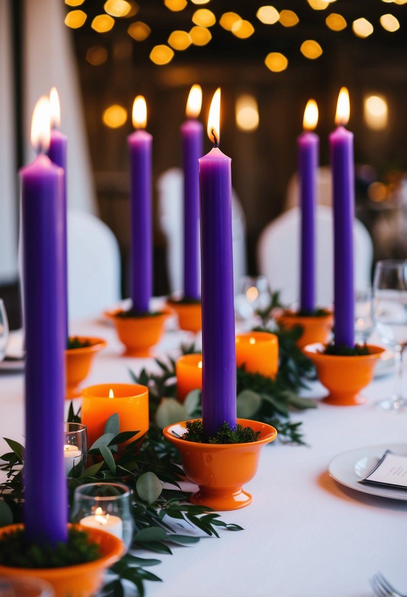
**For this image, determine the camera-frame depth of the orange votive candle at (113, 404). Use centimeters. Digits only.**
112.1

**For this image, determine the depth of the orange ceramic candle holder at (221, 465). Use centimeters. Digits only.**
103.0

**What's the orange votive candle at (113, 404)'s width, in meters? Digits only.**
0.070

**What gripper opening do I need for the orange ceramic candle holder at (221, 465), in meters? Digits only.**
0.088

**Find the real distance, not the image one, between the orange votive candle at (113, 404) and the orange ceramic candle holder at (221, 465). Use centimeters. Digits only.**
15.2

